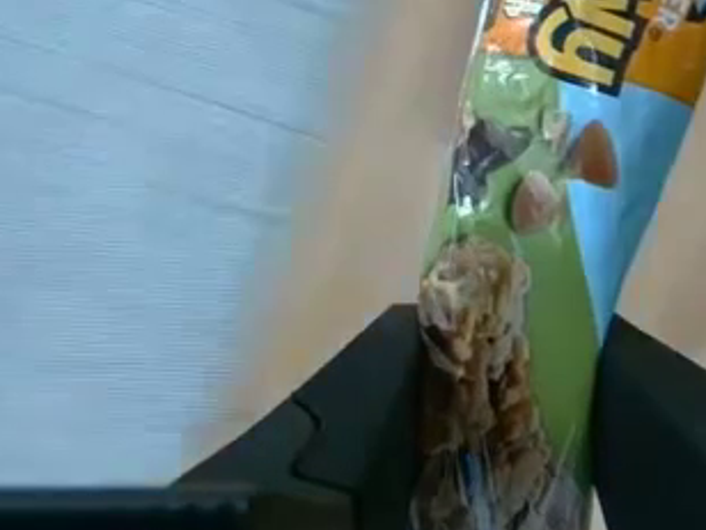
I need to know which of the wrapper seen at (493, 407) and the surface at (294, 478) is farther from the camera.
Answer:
The wrapper seen at (493, 407)
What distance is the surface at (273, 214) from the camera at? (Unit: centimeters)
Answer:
Approx. 19.5 centimeters
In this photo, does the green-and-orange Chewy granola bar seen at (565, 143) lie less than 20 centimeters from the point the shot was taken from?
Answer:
Yes
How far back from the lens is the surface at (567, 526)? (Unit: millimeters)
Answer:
Approx. 88 millimeters
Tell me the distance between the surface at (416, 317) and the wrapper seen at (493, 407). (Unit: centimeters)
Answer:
Approx. 1.8 centimeters
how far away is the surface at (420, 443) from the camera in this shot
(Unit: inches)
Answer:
Approx. 3.5 inches
